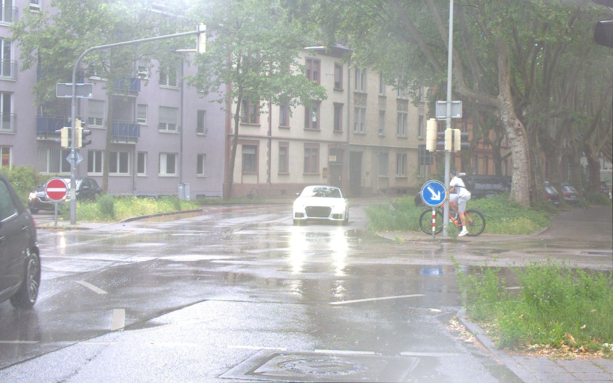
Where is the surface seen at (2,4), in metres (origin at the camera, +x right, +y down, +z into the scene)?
(-15.33, -9.24, 55.55)

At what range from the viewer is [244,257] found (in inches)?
752

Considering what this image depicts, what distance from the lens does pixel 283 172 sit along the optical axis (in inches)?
3071

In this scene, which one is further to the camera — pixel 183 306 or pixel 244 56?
pixel 244 56

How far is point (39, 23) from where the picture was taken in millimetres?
52052

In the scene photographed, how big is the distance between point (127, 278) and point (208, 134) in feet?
134

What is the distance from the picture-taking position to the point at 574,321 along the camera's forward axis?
10.2 metres

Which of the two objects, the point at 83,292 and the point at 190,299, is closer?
the point at 190,299

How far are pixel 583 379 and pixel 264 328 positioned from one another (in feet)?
11.3

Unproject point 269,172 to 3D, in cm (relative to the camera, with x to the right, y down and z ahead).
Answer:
(-242, -106, 7631)

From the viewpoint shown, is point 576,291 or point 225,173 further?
point 225,173

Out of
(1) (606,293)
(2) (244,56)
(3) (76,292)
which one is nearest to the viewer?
(1) (606,293)

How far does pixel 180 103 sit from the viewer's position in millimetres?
68021

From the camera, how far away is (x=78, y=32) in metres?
60.2

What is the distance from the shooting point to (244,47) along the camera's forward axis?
63190mm

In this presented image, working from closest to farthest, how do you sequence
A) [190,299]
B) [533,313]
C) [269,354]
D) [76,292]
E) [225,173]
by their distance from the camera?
[269,354]
[533,313]
[190,299]
[76,292]
[225,173]

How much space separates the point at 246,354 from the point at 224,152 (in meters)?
63.4

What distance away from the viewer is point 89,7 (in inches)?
2085

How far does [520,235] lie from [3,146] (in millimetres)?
33181

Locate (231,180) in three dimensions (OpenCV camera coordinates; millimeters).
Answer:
(-4873, -484, 72852)

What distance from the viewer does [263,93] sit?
2542 inches

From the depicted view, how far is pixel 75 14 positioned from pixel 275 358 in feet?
162

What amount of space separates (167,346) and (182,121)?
59808 millimetres
